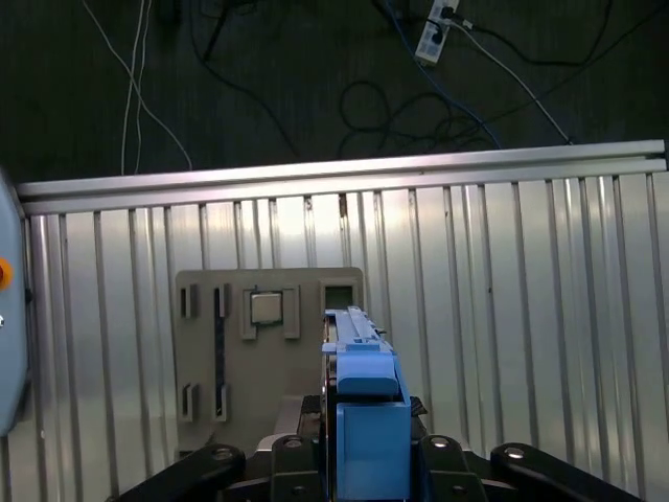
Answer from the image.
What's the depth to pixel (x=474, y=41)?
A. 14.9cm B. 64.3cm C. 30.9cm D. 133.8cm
D

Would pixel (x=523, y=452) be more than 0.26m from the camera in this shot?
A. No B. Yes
A

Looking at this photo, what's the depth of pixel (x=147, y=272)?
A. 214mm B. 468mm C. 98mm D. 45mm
B

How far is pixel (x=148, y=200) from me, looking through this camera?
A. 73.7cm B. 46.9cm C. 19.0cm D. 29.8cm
B

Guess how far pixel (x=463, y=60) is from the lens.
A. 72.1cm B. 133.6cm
B

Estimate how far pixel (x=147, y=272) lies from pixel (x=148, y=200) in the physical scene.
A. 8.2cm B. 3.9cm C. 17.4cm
A

